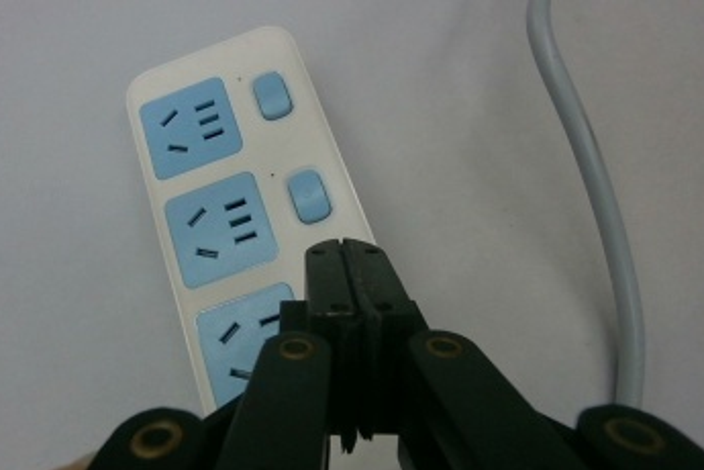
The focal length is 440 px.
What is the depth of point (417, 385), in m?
0.07
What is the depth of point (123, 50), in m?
0.22
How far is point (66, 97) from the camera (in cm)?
21.3
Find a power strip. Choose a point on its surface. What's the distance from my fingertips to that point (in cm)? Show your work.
Where the fingertips would meet: at (346, 270), depth ~ 11.2 cm
Power strip: at (254, 199), depth ~ 15.6 cm
Forward = object depth - fingertip depth = 15.6 - 11.2 = 4.4 cm
Right of the fingertips ~ -2.8 cm
Down from the fingertips ~ -2.3 cm
Straight-line distance = sqrt(forward**2 + right**2 + down**2) = sqrt(4.4**2 + (-2.8)**2 + (-2.3)**2) = 5.7 cm
